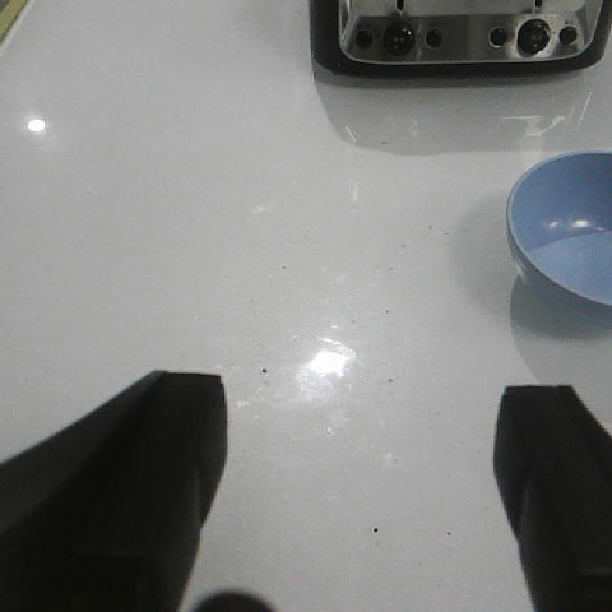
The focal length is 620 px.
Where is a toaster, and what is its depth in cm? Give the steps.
Location: (360, 37)
Endpoints: (311, 38), (607, 38)
Apparent span = 607 - 311 = 296 px
Physical span ≈ 25.8 cm
Distance = focal length * physical span / apparent span = 620 * 25.8 / 296 = 54.0 cm
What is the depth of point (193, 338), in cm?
40.1
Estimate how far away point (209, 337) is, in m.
0.402
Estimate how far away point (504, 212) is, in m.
0.476
